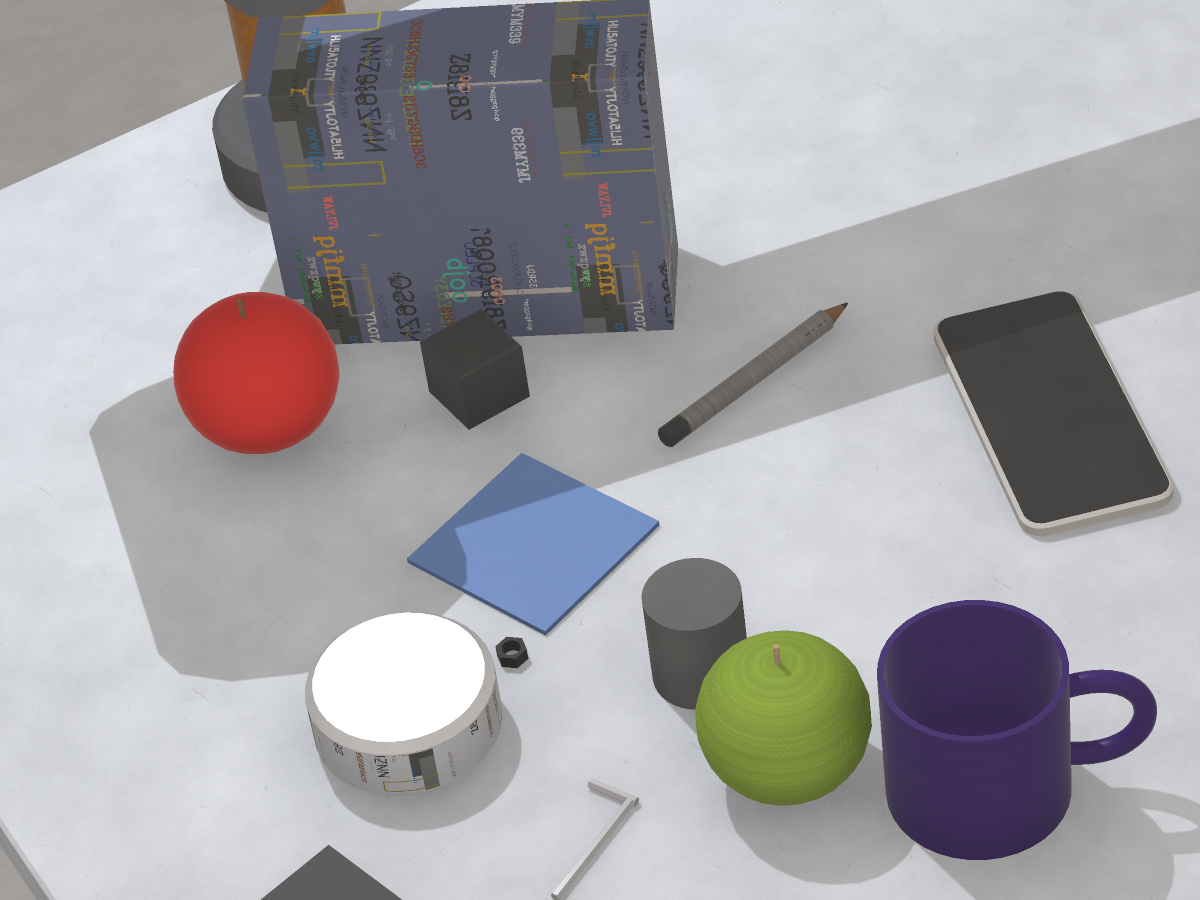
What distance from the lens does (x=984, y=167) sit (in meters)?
1.88

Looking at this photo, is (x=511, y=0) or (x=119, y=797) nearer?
(x=119, y=797)

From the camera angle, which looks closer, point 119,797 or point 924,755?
point 924,755

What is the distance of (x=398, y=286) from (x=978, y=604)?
387 mm

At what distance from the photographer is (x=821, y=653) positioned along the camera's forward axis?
1557 mm

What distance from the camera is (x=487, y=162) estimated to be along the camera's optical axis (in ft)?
5.71

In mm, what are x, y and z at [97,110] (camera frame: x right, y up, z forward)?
(-461, 312, 3354)

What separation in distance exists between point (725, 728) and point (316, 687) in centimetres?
19.1

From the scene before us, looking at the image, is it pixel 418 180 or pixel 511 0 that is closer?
pixel 418 180

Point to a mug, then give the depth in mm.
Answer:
(981,694), 1592 mm

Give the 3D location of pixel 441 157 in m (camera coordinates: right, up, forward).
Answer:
(-0.076, 0.139, 1.741)

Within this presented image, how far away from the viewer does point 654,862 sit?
5.147 ft

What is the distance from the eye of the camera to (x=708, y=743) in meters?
1.56

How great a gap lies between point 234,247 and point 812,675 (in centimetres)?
48.9

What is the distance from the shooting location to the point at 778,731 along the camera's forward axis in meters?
1.54

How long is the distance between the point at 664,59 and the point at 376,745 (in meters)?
0.53

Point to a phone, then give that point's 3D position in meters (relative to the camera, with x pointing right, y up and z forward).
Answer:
[1052, 414], at (0.214, 0.017, 1.730)

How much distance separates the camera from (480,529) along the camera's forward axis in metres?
1.72

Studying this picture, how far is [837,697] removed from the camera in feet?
5.07
